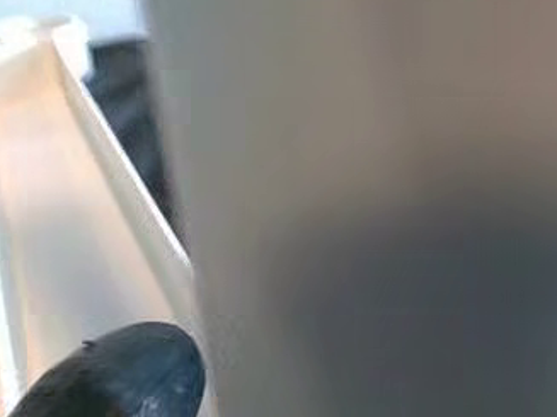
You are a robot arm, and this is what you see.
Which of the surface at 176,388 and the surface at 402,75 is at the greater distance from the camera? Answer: the surface at 176,388
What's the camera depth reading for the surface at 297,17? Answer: 5.9 centimeters
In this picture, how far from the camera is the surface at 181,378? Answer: 7.9 centimeters
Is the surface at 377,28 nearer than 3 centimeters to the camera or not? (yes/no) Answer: no
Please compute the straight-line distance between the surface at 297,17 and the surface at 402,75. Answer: 1.0 centimeters
